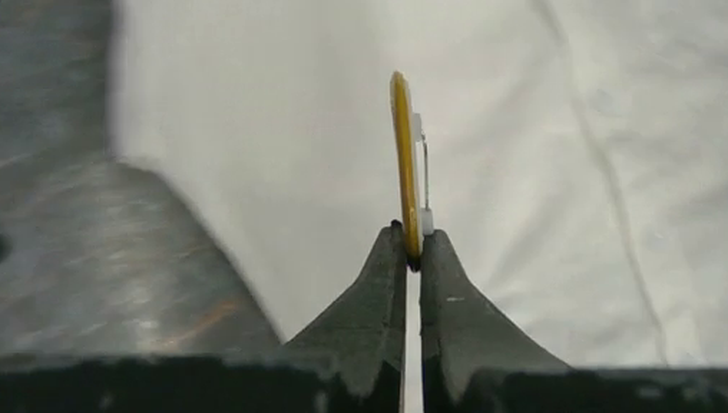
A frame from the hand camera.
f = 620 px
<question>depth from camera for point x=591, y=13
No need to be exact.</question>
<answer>around 0.33 m</answer>
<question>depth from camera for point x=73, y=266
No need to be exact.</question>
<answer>around 0.29 m</answer>
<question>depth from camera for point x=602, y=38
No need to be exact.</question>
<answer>around 0.33 m</answer>
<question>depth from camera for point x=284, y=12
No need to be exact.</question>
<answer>around 0.29 m</answer>
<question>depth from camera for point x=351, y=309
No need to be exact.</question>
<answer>around 0.09 m</answer>
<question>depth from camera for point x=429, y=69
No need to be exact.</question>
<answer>around 0.31 m</answer>
